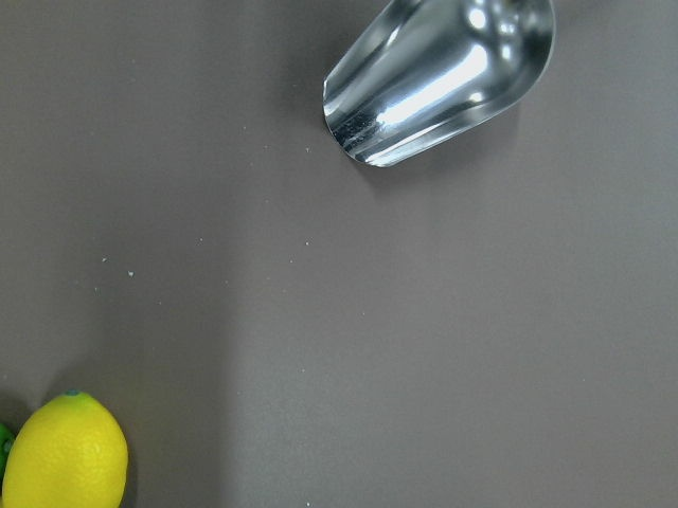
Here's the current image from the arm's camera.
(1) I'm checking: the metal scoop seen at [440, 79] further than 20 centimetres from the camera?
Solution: yes
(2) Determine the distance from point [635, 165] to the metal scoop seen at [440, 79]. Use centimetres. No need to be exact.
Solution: 15 centimetres
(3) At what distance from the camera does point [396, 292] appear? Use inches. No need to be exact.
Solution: 13 inches
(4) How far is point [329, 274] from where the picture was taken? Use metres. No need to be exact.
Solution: 0.33 metres
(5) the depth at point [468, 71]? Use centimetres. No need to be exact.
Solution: 31 centimetres
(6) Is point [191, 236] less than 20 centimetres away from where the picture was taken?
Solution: no
